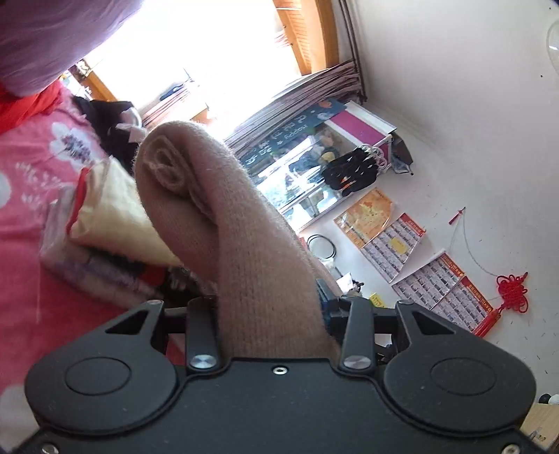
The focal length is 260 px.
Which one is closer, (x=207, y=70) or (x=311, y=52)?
(x=311, y=52)

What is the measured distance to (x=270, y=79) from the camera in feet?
10.057

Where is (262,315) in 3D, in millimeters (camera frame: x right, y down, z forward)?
(-6, 29, 80)

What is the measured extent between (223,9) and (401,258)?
10.354 feet

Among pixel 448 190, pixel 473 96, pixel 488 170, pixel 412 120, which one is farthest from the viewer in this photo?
pixel 412 120

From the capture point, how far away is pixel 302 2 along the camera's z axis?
1.704 meters

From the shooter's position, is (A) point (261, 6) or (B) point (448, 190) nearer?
(B) point (448, 190)

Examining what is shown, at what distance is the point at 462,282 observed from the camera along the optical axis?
1.422 metres

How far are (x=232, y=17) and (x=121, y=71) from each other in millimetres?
1433

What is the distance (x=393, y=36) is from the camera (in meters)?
1.532

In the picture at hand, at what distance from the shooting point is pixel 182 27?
2.137 m

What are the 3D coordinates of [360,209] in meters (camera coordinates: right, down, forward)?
(0.627, -0.124, 1.977)

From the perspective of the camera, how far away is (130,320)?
75 millimetres

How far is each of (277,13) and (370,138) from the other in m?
2.202

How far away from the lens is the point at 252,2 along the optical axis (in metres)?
2.236

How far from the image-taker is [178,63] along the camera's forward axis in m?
2.442

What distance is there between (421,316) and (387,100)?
263.8cm
